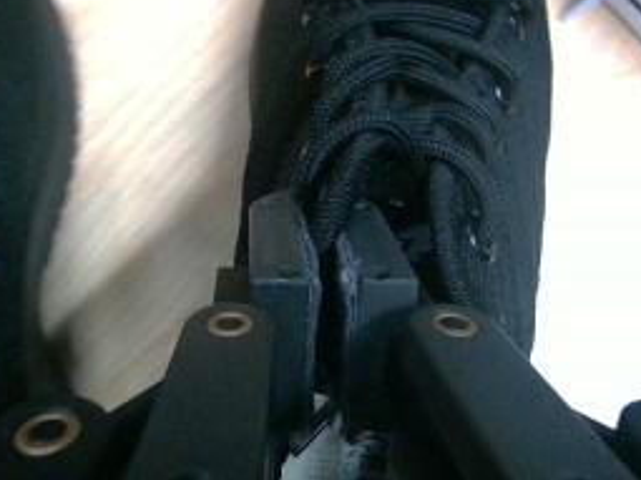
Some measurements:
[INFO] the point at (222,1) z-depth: 21.4 centimetres.
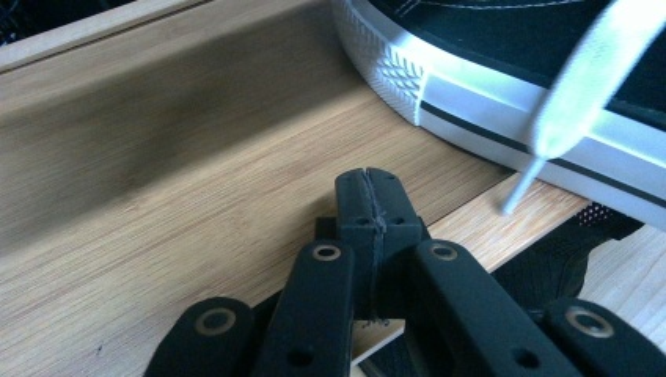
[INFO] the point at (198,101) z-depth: 15.5 centimetres.
